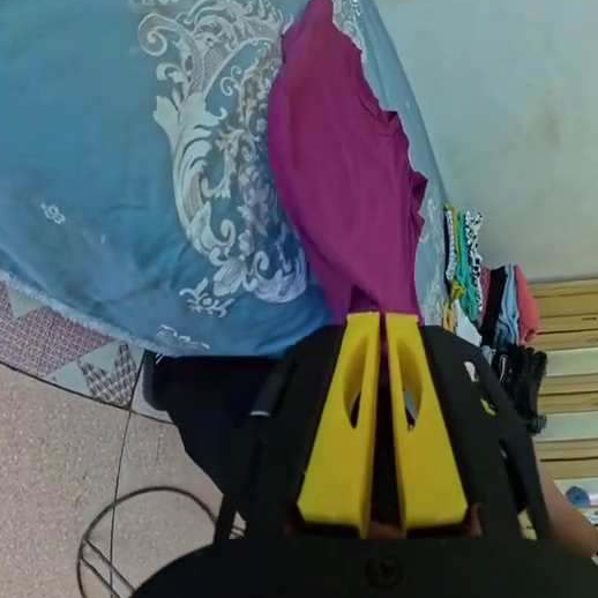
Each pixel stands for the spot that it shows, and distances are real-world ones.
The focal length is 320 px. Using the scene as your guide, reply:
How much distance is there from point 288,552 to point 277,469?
2.2 centimetres

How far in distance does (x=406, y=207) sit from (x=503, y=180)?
0.785 m

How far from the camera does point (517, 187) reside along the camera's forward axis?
3.791 feet

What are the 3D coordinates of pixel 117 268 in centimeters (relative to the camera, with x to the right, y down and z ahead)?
(-15.5, -2.7, 25.8)

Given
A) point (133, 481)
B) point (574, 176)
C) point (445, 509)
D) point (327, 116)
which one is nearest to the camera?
point (445, 509)

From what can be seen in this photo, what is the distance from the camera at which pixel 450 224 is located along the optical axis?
116.2 centimetres

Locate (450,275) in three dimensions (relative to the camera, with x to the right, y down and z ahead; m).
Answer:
(0.541, -0.094, 1.077)

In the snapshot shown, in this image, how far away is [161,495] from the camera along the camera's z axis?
681mm

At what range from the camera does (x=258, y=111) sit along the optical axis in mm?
330

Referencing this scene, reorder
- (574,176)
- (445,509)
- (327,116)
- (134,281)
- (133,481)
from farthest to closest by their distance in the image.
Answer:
1. (574,176)
2. (133,481)
3. (327,116)
4. (134,281)
5. (445,509)

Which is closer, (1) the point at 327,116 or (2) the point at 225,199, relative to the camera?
(2) the point at 225,199

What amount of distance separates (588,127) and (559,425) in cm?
153.5

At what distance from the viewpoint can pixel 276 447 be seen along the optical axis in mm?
74

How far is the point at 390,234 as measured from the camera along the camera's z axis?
0.632 metres

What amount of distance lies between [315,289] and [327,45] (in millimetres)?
425

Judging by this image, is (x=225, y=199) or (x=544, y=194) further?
(x=544, y=194)

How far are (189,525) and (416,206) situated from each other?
3.380 ft

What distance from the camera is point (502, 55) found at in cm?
72.1

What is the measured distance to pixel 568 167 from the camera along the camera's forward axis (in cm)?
96.4

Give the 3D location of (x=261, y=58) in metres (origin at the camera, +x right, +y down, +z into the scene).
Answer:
(-0.060, -0.277, 0.325)

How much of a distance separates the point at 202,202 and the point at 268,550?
0.251m

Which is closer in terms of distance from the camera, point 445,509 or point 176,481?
point 445,509

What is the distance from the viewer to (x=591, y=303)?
139.1cm
